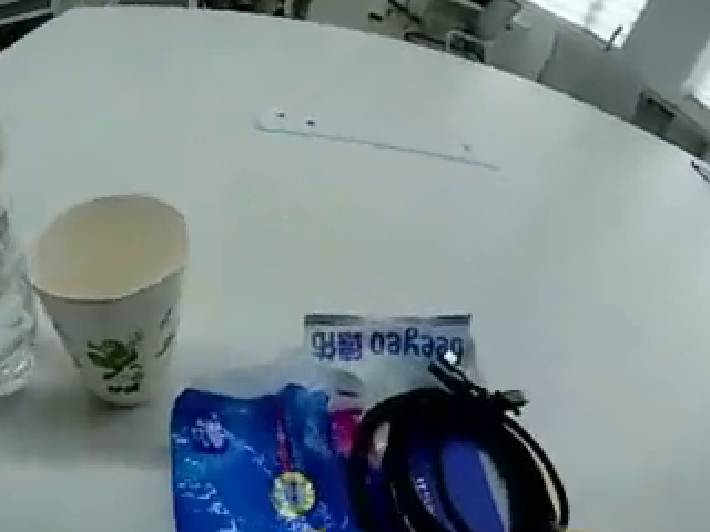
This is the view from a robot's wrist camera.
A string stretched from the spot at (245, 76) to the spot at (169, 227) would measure 448 mm.
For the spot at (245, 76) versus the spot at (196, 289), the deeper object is the spot at (245, 76).
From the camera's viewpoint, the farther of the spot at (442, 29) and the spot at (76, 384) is the spot at (442, 29).
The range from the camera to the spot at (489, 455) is 219 mm.
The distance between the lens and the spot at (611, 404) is 289 mm.
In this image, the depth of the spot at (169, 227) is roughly 196 mm.
